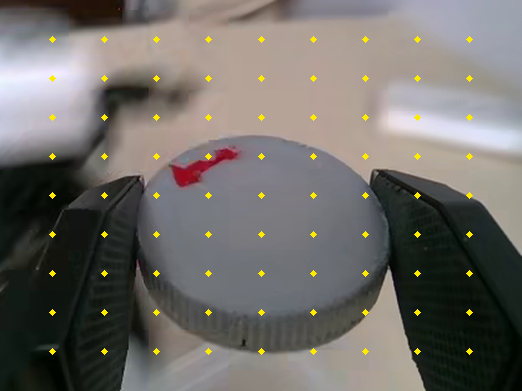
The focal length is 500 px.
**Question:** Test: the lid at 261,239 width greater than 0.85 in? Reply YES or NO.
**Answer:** YES

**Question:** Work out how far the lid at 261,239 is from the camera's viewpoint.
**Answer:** 4 in, roughly.

